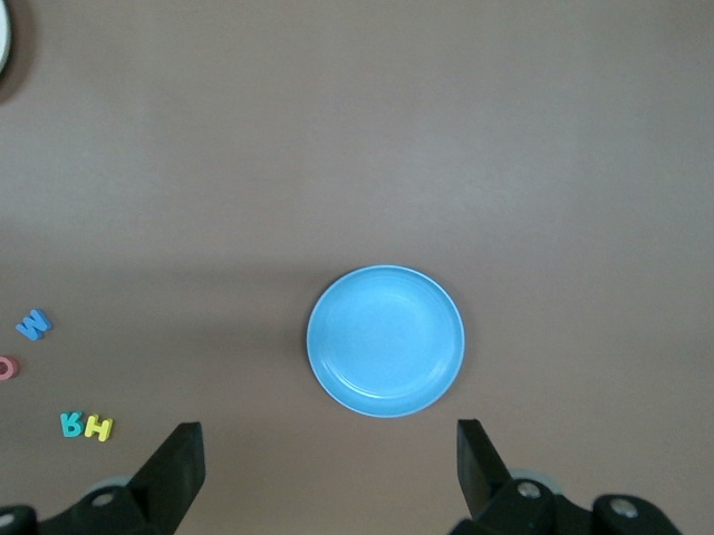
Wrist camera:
Input: Give me the range from the camera to the blue plate at pixel [387, 339]. [millimetres] Number only.
Output: 559
Input: Estimate the distance between the camera and the surface at [519, 404]. [millimetres] Number only.
Output: 565
Input: How far does the surface at [444, 123] lie from the point of view of this shot? [millimetres] Number only.
Output: 528
